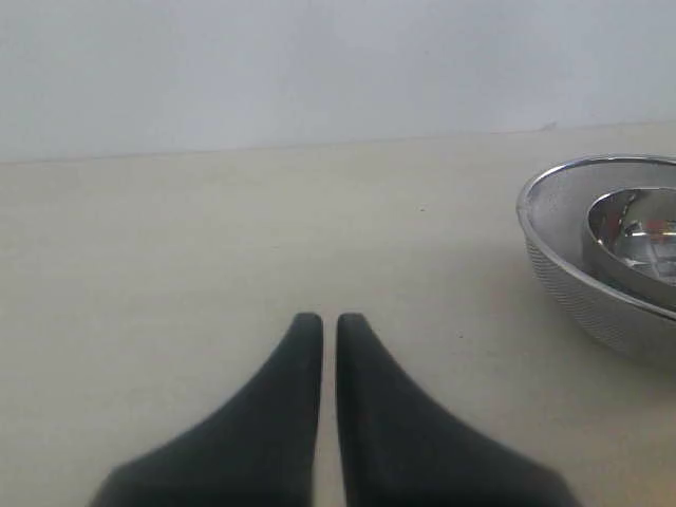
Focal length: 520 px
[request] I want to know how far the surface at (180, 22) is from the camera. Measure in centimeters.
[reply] 58.0 cm
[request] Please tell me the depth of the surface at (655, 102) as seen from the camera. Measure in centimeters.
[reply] 71.0 cm
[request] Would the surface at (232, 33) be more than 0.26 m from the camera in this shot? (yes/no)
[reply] yes
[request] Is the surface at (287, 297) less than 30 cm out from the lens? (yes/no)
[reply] no
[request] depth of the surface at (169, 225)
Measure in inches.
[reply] 20.3 in
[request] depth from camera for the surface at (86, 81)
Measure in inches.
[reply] 23.8 in
